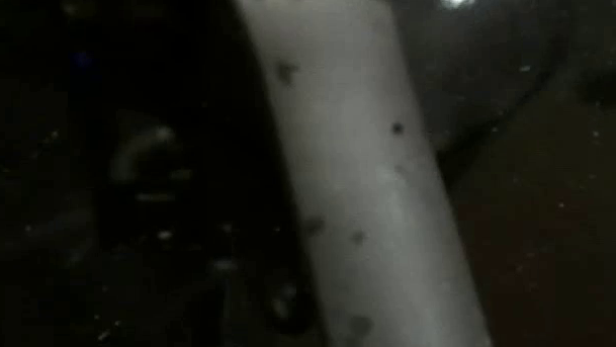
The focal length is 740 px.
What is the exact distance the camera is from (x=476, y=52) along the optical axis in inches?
8.75

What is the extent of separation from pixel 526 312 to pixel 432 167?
13.1 cm

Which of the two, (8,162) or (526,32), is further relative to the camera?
(526,32)

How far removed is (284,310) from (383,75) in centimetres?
11.2

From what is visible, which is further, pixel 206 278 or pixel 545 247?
pixel 545 247

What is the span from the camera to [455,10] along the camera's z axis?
0.219m

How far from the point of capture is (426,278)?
120 mm

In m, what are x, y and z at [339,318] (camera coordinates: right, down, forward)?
(0.005, 0.024, 0.119)

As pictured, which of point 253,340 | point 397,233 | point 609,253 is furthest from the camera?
point 609,253

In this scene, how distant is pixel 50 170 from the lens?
201mm

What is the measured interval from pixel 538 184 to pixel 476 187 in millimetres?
20

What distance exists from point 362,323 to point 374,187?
2.2cm

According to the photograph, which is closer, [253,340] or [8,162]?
[8,162]

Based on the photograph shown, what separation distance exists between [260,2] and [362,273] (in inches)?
1.83

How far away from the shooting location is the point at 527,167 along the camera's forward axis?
231 millimetres

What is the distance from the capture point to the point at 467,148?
22.6cm

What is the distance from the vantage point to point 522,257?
235mm

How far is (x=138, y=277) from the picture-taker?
8.26 inches

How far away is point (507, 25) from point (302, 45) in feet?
0.391

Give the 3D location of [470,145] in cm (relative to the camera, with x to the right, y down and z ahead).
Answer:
(4.9, -0.8, 22.6)

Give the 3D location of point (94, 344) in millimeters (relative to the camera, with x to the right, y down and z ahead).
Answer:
(-62, 49, 210)

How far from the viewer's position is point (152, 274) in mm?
210

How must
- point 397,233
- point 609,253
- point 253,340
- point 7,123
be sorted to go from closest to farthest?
point 397,233, point 7,123, point 253,340, point 609,253
